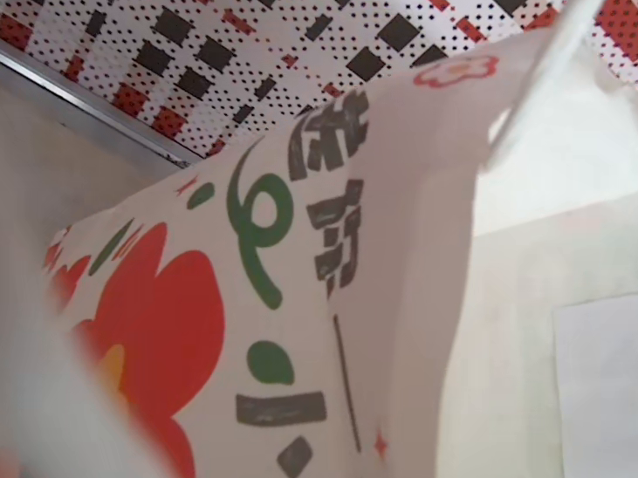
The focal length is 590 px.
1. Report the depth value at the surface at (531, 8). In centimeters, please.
34.3 centimetres.
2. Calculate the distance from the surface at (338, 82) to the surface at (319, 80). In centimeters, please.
1.3 centimetres.
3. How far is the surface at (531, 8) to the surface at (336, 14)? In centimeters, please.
11.9 centimetres.
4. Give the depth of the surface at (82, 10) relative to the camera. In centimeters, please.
41.0 centimetres.
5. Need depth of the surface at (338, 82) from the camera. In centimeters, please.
41.7 centimetres.
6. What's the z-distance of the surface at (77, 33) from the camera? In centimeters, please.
42.3 centimetres.
